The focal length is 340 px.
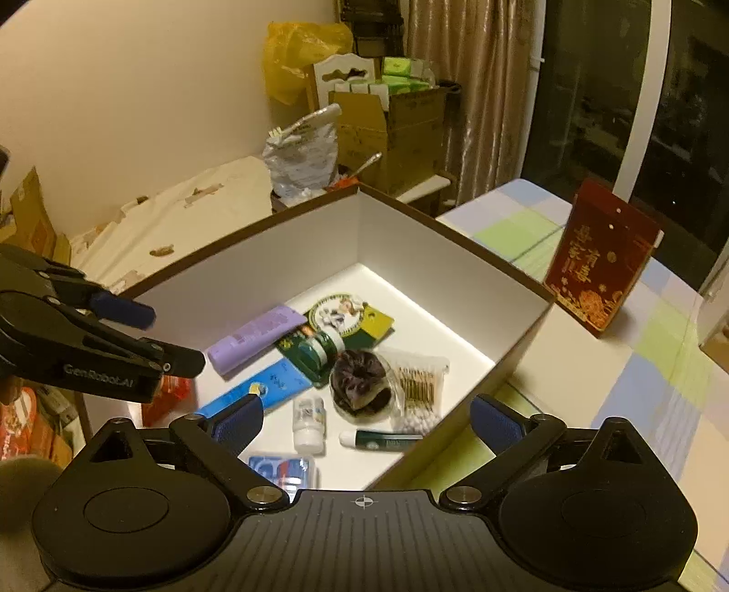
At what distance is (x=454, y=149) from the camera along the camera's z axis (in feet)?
4.815

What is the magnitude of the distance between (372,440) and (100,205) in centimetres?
155.5

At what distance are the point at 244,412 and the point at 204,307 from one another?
239mm

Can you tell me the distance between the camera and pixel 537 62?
1.170 m

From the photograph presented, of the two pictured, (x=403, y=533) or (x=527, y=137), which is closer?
(x=403, y=533)

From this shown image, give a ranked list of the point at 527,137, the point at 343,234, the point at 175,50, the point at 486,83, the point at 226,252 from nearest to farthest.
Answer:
1. the point at 226,252
2. the point at 343,234
3. the point at 175,50
4. the point at 486,83
5. the point at 527,137

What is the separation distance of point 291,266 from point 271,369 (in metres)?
0.118

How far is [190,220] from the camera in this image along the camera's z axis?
109.6 centimetres

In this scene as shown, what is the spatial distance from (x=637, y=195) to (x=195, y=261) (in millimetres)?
1845

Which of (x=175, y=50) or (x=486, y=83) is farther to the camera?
(x=486, y=83)

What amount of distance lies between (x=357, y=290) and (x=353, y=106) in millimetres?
900

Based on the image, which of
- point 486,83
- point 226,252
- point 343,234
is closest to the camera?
point 226,252

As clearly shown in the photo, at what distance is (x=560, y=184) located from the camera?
6.998 feet

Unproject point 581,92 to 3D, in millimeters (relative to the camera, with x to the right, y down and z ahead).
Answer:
(1714, -1716, 1768)

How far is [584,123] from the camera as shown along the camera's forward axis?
6.365 feet

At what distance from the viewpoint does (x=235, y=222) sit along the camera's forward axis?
3.501 feet

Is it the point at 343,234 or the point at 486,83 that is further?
the point at 486,83

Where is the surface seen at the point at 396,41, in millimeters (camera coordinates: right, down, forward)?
(219, -1587, 1489)

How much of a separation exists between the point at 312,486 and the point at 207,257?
8.64 inches

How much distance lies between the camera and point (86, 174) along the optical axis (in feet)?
3.278

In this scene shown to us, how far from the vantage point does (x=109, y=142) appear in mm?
994

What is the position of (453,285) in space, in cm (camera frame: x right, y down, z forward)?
(9.5, -3.0, 33.3)

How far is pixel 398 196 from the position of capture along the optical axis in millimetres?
1237
